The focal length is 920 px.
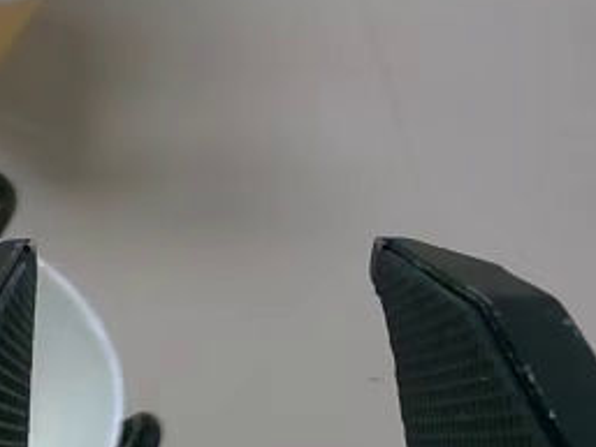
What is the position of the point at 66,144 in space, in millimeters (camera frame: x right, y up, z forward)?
(-90, 30, 348)

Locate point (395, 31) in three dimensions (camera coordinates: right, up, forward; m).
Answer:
(0.047, 0.095, 0.466)

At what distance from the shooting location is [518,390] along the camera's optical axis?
76mm

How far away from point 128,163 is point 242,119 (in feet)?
0.198

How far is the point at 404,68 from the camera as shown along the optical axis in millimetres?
457

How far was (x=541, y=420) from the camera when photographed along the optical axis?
0.074 metres

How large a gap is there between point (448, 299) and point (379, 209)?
32.6cm

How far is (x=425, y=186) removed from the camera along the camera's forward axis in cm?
43.2

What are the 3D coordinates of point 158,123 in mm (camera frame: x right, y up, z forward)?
(-57, 41, 373)

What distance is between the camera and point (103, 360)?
222 mm

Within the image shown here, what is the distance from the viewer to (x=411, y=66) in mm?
460

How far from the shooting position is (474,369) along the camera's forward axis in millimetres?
82

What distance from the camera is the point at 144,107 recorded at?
0.372 meters

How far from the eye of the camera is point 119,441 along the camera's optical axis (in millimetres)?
211
